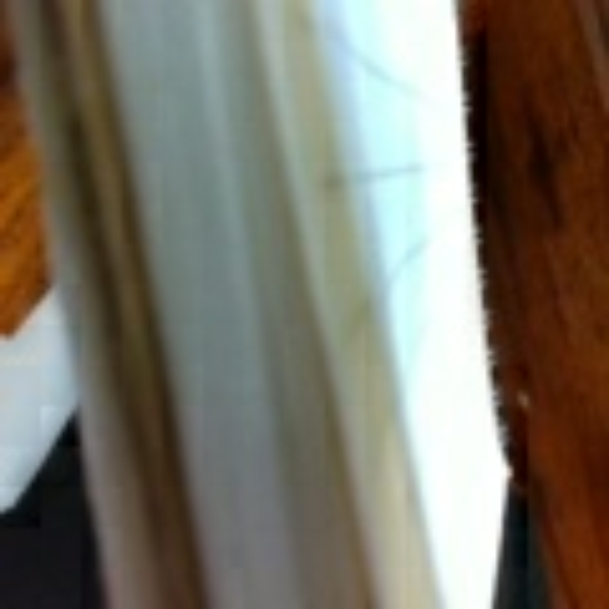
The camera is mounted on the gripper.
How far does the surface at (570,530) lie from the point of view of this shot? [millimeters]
approximately 275 mm
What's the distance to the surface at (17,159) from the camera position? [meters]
approximately 0.260 m
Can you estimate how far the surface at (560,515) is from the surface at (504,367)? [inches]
approximately 2.5 in
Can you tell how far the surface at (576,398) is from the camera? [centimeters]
approximately 24.6 cm
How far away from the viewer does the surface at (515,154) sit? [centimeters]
approximately 26.0 cm
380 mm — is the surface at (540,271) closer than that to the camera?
yes
